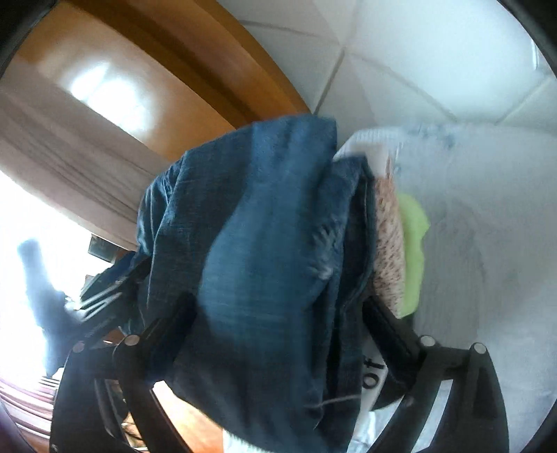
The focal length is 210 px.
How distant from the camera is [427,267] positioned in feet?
0.702

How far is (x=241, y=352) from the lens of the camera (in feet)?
0.284

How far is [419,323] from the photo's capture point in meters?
0.196

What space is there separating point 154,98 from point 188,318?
1.601 ft

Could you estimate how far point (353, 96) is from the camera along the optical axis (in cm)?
39.8

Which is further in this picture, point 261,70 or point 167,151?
point 167,151

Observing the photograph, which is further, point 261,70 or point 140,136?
point 140,136

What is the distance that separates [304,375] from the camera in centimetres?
7.8

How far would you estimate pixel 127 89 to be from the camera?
0.304 m

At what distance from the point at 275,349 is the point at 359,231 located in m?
0.066

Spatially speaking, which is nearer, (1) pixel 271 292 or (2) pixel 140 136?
(1) pixel 271 292

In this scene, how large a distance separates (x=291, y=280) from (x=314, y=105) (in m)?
0.513

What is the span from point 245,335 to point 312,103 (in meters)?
0.534

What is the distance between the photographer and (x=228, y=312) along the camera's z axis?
92 millimetres

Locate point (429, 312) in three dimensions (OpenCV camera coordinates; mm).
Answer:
(176, 87, 193)

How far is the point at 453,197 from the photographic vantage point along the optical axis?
21.7 cm

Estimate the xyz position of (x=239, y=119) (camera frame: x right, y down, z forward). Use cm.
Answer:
(-8.8, -26.6, 42.9)

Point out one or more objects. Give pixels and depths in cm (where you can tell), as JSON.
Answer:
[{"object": "speckled garment", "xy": [388, 240], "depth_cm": 9.4}, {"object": "jeans", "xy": [265, 251]}, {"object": "white bed sheet", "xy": [487, 227]}]
